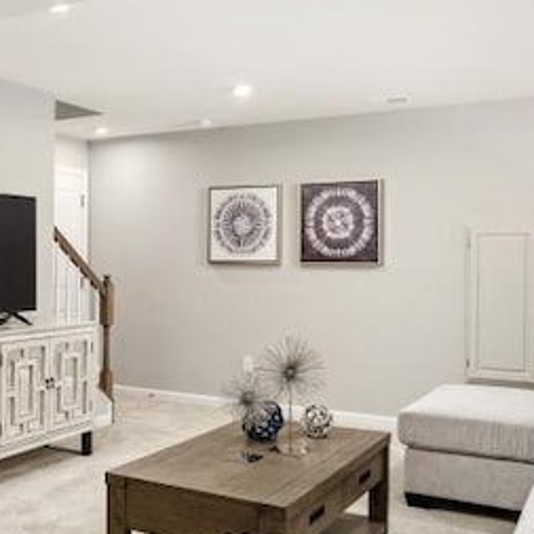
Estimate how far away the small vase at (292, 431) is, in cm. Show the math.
Endpoints: (293, 402), (281, 453)
Actual span ~ 21.0 cm
Apparent span = sqrt((293 - 281)**2 + (453 - 402)**2) = 52 px
Focal length ~ 760 px
Distance = focal length * actual span / apparent span = 760 * 21.0 / 52 = 306.9 cm
